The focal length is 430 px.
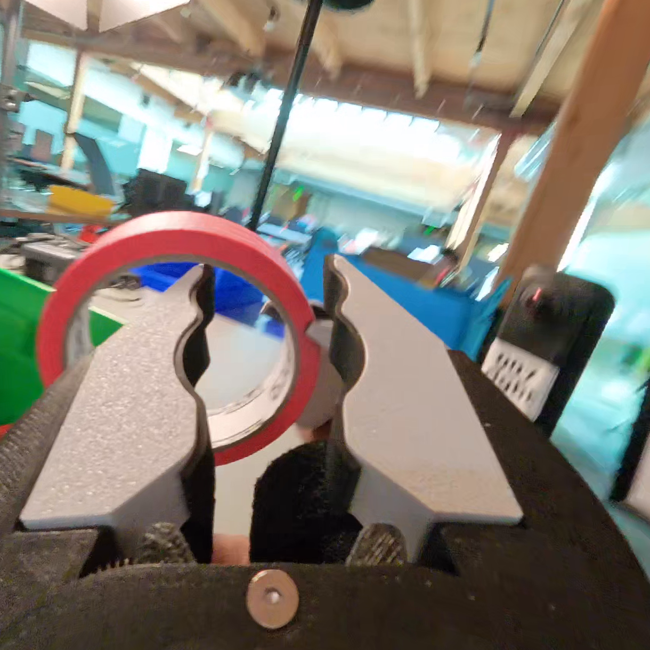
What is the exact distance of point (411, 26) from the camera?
164.31 inches

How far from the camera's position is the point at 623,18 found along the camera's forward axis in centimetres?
148.6

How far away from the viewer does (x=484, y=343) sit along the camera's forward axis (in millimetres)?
387

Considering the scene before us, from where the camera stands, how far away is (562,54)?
173.51 inches

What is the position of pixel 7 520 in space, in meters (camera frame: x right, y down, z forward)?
(-0.047, 0.029, 0.058)

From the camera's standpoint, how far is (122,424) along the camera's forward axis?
2.90 inches

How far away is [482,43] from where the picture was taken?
14.473ft

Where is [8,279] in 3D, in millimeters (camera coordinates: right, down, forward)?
(-226, -33, 276)

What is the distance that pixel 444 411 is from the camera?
0.08 meters

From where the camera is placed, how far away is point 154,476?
0.217ft

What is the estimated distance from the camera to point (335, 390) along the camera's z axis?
0.21m
